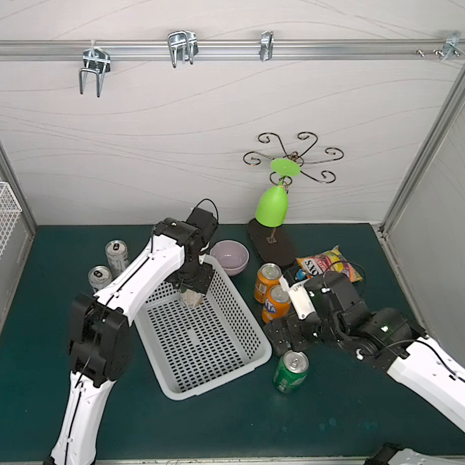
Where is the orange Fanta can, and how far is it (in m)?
(268, 274), 0.990 m
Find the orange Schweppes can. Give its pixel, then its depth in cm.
(275, 307), 93.8 cm
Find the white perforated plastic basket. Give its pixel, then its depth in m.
(198, 343), 0.967 m
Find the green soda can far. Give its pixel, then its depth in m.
(291, 370), 0.812 m
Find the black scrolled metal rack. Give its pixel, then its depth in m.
(290, 164), 0.947 m
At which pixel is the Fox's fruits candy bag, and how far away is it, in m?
(333, 260), 1.117 m
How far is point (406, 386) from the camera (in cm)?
51.3
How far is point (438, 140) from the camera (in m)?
1.012
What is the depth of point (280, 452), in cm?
80.8
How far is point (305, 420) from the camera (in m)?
0.848
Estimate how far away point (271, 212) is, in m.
1.009
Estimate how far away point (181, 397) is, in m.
0.779
